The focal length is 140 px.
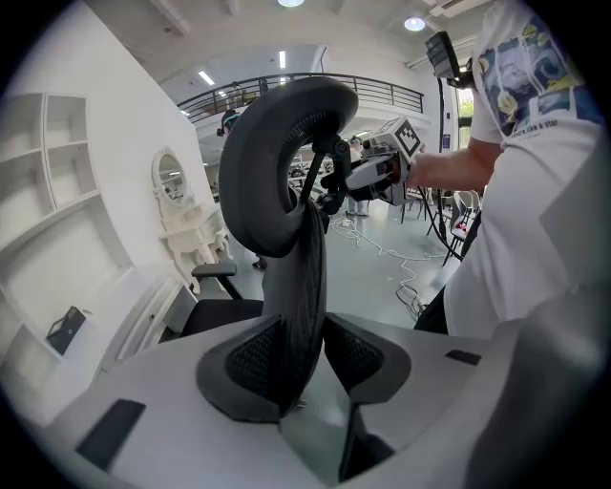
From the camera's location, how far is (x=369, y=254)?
1.666 meters

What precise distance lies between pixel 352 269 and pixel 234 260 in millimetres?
1574

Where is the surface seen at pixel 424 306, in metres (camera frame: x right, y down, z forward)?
(0.992, 0.519, 0.920)

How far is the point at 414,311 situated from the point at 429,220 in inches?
88.16

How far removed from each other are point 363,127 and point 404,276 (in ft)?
17.944

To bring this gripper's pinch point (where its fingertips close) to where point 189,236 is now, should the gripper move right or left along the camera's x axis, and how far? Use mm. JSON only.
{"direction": "left", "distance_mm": 1017}

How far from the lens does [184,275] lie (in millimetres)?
1245

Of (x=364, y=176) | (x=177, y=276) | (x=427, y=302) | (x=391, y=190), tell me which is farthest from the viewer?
(x=427, y=302)

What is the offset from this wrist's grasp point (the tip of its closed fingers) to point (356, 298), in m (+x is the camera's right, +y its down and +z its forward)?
(0.462, 0.438, 1.074)

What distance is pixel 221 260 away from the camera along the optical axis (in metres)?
1.907

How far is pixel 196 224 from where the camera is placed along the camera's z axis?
3.655 ft

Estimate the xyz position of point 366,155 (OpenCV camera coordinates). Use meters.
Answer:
(0.125, -0.176, 0.248)

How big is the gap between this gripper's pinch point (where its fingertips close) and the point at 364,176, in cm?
19.8

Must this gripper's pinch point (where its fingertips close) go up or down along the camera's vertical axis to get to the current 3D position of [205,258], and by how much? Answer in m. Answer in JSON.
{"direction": "down", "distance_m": 0.091}

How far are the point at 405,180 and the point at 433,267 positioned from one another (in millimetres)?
1702

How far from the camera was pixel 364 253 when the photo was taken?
66.99 inches

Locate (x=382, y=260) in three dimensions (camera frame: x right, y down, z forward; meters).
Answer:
(0.912, 0.199, 1.536)

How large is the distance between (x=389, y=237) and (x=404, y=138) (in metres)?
2.057

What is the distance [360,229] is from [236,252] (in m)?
1.987

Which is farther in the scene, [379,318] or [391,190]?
[379,318]

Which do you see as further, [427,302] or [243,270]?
[243,270]

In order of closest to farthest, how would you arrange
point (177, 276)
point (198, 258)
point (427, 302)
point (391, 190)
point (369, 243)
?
1. point (391, 190)
2. point (177, 276)
3. point (427, 302)
4. point (198, 258)
5. point (369, 243)

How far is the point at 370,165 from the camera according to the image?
0.641 feet

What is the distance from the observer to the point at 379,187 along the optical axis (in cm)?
26.2

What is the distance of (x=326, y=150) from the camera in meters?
0.184

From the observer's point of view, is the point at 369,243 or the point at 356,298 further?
the point at 369,243

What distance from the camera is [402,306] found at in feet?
3.335
